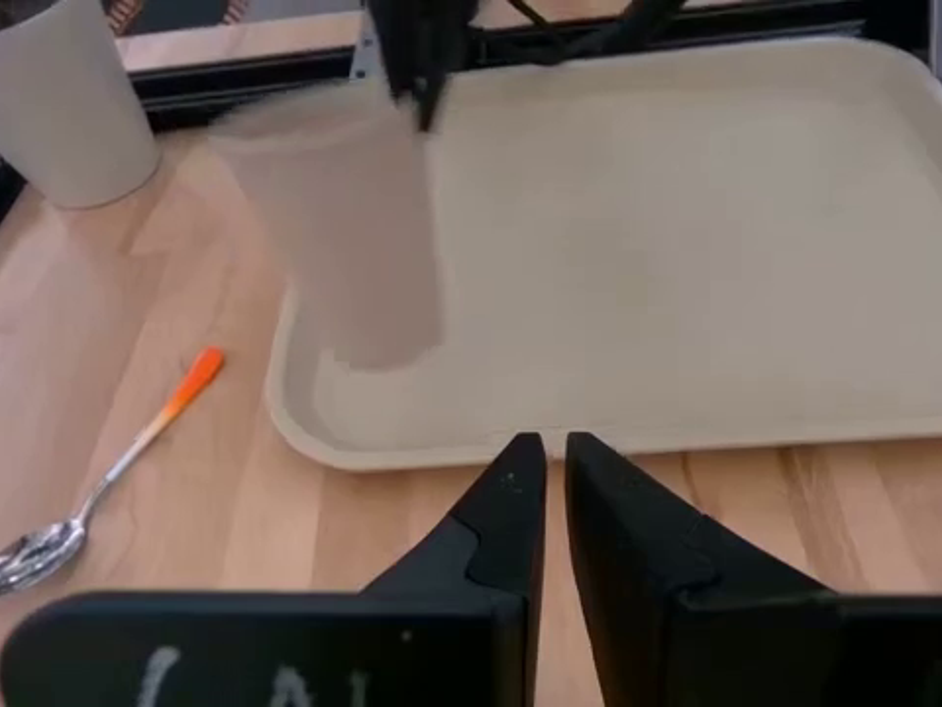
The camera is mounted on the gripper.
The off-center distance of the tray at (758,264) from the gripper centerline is 151 mm to the right.
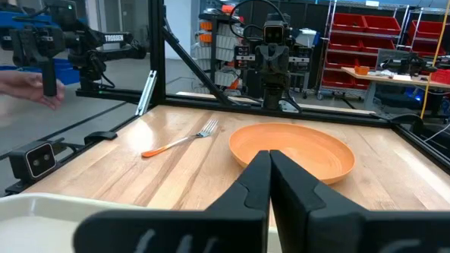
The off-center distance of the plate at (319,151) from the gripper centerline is 153 mm to the right.
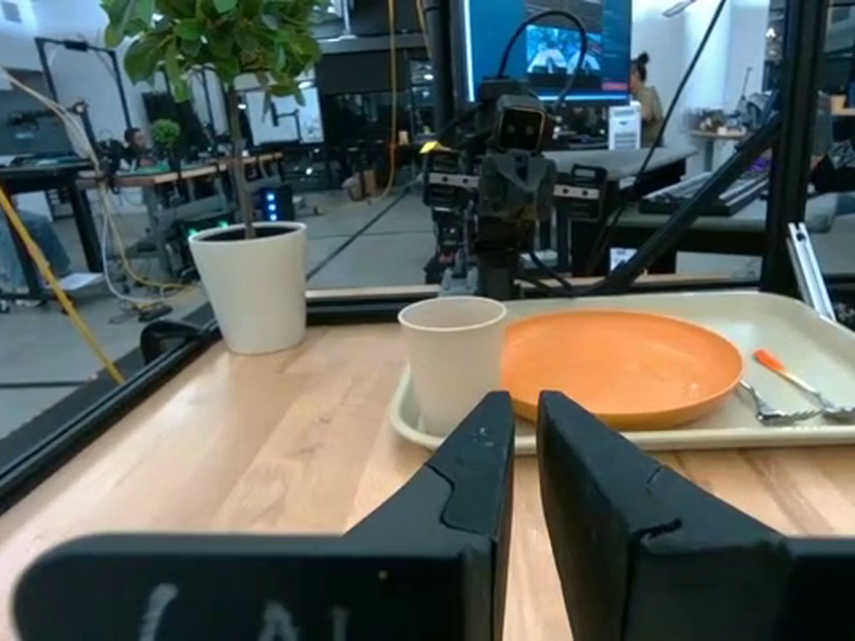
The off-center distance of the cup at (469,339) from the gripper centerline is 13 mm to the left.
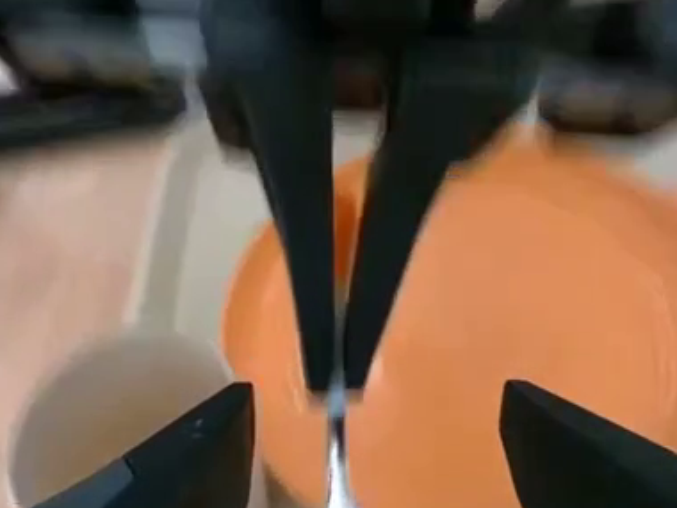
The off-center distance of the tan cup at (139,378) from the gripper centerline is 82 mm to the left.
